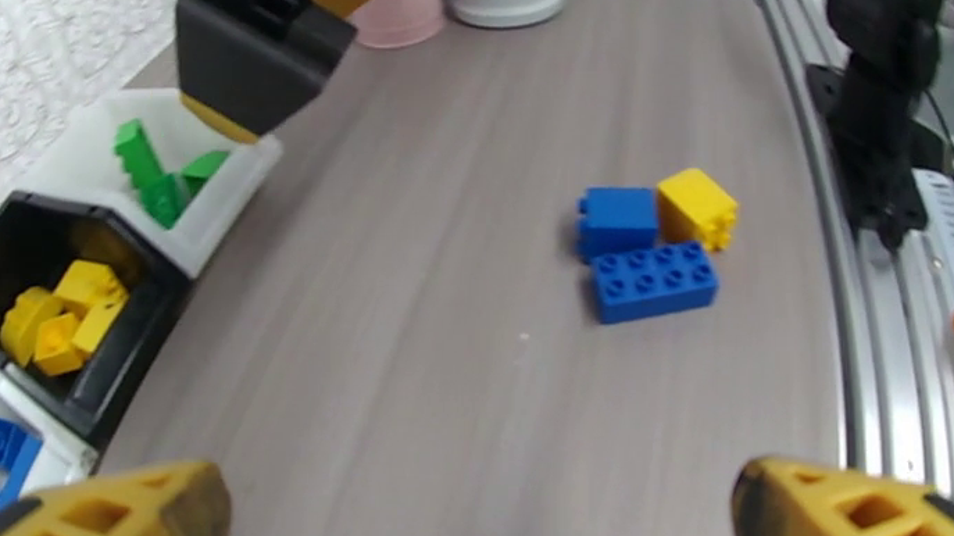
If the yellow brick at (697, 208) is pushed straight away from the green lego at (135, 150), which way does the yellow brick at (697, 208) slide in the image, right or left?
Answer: right
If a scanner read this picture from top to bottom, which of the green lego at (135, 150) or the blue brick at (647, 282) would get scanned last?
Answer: the blue brick
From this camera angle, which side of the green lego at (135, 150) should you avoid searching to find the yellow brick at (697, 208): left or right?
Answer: left
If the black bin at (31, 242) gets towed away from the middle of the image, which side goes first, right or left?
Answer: left
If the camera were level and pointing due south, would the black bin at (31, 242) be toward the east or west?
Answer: east
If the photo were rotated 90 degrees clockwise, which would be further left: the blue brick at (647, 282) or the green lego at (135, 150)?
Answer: the blue brick
